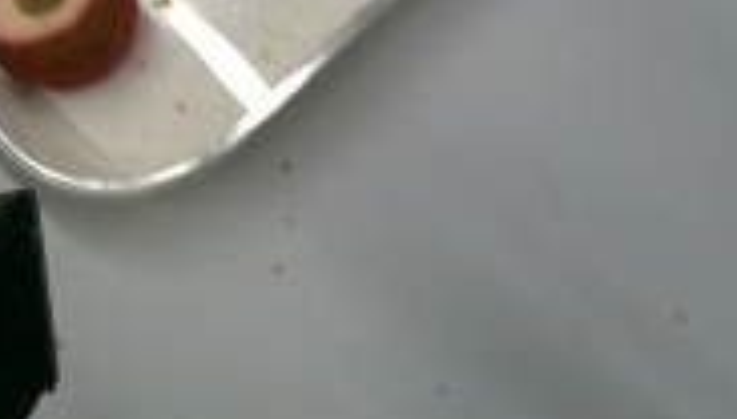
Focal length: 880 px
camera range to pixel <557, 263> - 6.7 inches
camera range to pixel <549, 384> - 6.4 inches
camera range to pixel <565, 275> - 6.6 inches
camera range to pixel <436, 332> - 6.6 inches
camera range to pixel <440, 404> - 6.4 inches
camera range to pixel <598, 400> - 6.4 inches
